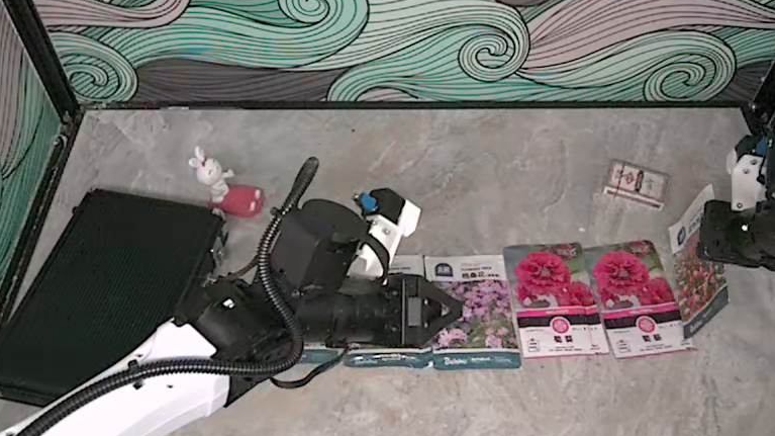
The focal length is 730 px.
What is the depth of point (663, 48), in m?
1.20
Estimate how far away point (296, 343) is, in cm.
56.2
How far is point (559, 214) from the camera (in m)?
1.10
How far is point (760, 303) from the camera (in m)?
1.00
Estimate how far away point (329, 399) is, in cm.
90.9
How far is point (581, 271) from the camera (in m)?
1.02
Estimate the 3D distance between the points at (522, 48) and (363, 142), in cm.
30.4
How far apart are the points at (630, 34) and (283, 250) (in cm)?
80.5
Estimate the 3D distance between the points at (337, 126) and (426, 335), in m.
0.59
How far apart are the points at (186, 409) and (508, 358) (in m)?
0.52
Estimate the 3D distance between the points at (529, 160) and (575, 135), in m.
0.10
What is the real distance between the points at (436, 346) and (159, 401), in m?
0.50
